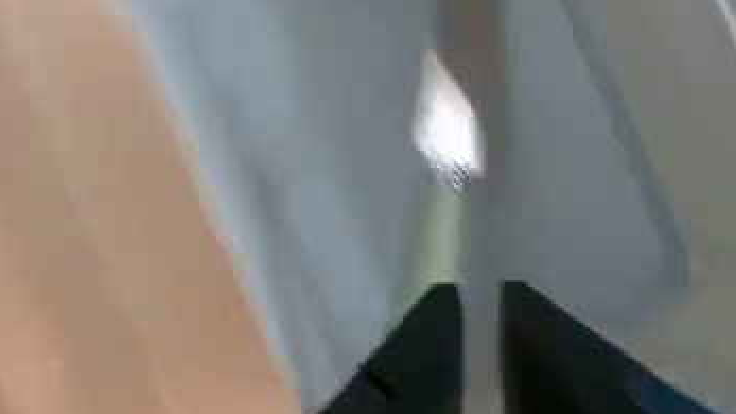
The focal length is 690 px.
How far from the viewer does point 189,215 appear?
9.61 inches

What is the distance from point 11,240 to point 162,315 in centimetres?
5.7

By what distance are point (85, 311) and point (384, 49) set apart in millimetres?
137

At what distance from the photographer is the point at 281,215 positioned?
24.4 centimetres

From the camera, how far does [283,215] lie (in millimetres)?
244

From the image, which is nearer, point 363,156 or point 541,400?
point 541,400

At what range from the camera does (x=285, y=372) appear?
24.4cm

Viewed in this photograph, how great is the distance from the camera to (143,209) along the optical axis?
0.800ft

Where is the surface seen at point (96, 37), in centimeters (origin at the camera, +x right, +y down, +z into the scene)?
(-9.4, -5.9, 24.4)

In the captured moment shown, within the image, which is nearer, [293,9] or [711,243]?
[711,243]

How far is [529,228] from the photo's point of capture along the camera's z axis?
24.5 centimetres

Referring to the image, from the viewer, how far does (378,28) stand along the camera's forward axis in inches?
9.60

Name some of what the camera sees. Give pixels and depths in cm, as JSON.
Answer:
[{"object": "olive utensil", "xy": [442, 215], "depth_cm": 24.5}]

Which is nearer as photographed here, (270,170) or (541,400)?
(541,400)

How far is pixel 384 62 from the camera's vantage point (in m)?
0.244

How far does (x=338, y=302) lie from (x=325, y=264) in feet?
0.046

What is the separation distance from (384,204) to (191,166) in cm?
6.8

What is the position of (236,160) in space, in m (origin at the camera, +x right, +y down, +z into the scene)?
(-0.045, -0.016, 0.244)
